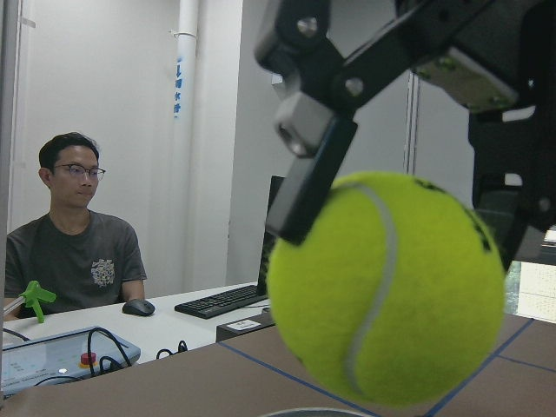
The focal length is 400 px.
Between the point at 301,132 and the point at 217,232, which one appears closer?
the point at 301,132

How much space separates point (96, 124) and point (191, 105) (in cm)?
57.7

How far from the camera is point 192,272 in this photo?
258.3 cm

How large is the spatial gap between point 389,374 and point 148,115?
2.65m

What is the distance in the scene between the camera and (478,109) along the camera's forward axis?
0.15 meters

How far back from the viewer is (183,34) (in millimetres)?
2512

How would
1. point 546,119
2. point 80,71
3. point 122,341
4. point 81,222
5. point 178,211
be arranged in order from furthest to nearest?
point 178,211 → point 80,71 → point 81,222 → point 122,341 → point 546,119

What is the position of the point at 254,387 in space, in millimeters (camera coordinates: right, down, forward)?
(-37, 274, 625)

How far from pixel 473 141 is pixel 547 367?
0.82 meters

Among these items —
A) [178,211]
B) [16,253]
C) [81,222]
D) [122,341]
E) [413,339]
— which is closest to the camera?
[413,339]

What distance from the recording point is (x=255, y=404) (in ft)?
1.88

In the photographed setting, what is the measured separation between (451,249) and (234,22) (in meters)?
2.61

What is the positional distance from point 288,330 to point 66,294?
4.709 ft

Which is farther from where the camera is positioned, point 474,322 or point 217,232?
point 217,232

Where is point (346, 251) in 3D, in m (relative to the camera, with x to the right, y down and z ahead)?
(0.018, 0.011, 0.104)

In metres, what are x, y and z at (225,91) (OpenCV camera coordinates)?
(-0.319, -0.722, 2.455)

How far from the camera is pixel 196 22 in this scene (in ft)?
8.38

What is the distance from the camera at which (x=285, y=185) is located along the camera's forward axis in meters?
0.12

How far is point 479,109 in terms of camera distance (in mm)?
146

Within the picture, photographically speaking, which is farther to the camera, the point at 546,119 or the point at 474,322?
the point at 546,119

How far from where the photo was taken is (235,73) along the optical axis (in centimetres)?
241.3

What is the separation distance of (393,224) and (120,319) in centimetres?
124.5

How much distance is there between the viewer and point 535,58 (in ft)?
0.41
